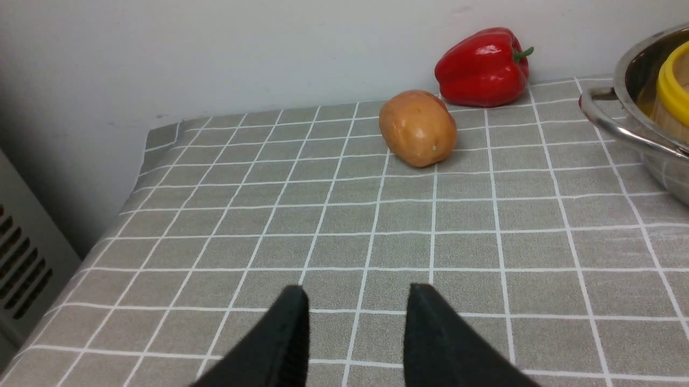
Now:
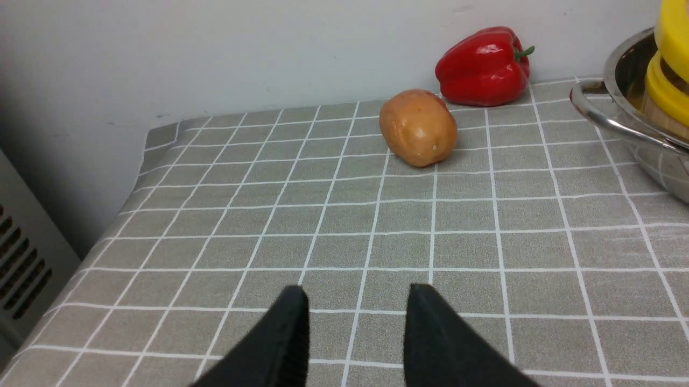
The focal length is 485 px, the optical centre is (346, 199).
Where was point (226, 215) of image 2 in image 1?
[226, 215]
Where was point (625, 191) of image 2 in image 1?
[625, 191]
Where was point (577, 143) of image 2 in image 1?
[577, 144]
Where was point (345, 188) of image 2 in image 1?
[345, 189]
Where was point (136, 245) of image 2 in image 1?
[136, 245]
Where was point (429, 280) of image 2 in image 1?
[430, 280]
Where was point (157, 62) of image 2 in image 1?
[157, 63]
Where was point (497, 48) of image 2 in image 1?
[496, 49]
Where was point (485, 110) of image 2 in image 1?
[485, 111]
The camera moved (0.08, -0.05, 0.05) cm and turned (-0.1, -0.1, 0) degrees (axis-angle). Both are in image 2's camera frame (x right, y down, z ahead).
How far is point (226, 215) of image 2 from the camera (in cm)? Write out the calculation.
Same point in image 1: (226, 215)
Lens distortion: small
Corrected for the turn = (226, 215) rotated by (0.1, 0.1, 0) degrees = (227, 214)
Shift in x = 227 - 226 = 1 px, too small to triangulate
Estimated depth ~ 43.3 cm
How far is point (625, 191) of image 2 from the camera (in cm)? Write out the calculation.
Same point in image 1: (625, 191)
Lens distortion: small
Corrected for the turn = (625, 191) rotated by (0.1, 0.1, 0) degrees = (626, 190)
Shift in x = 626 - 625 = 1 px, too small to triangulate
Estimated depth ~ 36.4 cm
